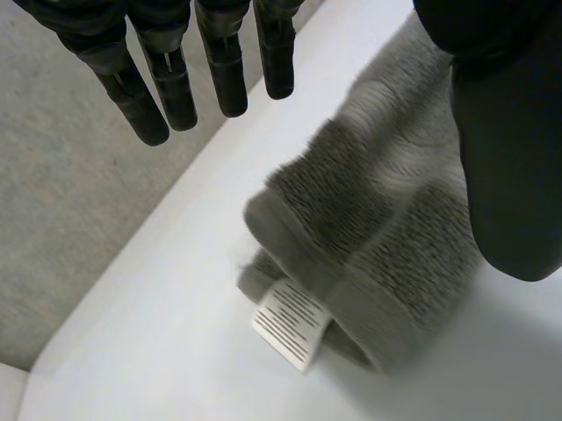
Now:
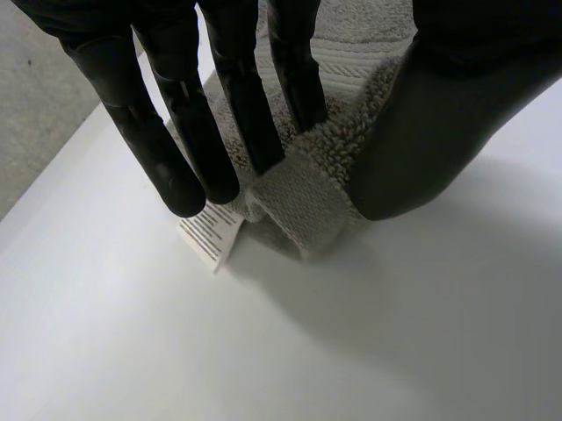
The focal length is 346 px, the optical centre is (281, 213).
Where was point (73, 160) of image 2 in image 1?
[147, 247]
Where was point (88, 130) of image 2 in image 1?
[159, 218]
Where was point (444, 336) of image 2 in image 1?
out of view
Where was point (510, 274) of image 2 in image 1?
out of view
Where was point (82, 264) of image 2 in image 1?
[163, 357]
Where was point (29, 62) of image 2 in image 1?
[114, 163]
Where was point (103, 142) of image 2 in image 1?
[175, 232]
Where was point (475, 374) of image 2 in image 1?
out of view
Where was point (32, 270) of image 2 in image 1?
[115, 358]
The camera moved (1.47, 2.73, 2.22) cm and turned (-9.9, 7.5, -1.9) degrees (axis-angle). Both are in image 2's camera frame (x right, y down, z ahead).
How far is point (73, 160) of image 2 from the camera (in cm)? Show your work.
Match in image 1: (147, 247)
Lens distortion: small
Without the rotation = (147, 247) rotated by (9.9, -7.5, 1.9) degrees = (92, 182)
Shift in y = 182 - 160 = 22 px
Pixels from centre = 182 - 213 = -31 px
Depth = (focal length · move down - pixels from centre · move ahead) / shift = (346 · 2.73 - (-31) · 2.22) / 22 = (944.58 - (-68.82)) / 22 = 1013.4 / 22 = 46.1 cm
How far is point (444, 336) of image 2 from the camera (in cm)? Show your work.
Match in image 1: out of view, so can't triangulate
Depth ≈ 13.2 cm
